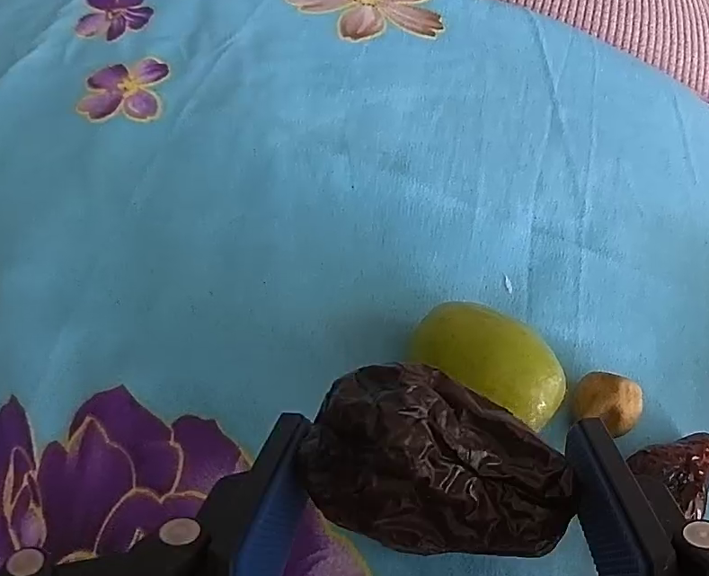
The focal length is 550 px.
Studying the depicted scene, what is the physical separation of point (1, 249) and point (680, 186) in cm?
30.7

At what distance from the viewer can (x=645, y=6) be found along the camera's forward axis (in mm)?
351

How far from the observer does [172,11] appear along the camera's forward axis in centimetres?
24.2

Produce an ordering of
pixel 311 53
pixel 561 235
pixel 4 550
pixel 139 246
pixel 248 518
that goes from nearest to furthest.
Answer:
pixel 248 518 < pixel 4 550 < pixel 139 246 < pixel 561 235 < pixel 311 53

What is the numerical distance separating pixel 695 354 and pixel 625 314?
0.037 metres

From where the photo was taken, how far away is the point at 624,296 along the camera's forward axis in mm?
205

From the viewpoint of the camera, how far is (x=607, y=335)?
19.5 centimetres

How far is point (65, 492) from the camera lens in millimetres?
137

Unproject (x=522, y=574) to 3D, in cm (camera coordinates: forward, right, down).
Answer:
(14.6, 4.9, 8.8)

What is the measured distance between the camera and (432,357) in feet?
0.522

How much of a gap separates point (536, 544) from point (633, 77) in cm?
29.1

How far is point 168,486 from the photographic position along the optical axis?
0.145 meters

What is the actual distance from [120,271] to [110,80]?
0.320 ft

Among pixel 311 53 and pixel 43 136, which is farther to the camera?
pixel 311 53

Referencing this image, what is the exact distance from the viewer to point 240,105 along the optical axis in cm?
21.9

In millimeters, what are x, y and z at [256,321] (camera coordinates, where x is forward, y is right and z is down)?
(176, -32, 11)

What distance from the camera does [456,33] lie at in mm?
271

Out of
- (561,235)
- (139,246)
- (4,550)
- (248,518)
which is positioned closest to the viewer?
(248,518)

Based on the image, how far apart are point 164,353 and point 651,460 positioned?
6.12 inches

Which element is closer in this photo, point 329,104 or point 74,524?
point 74,524

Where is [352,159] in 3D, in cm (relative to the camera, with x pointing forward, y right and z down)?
(21.5, -0.1, -5.1)

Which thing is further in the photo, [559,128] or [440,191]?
[559,128]

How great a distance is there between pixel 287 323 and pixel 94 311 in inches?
2.54
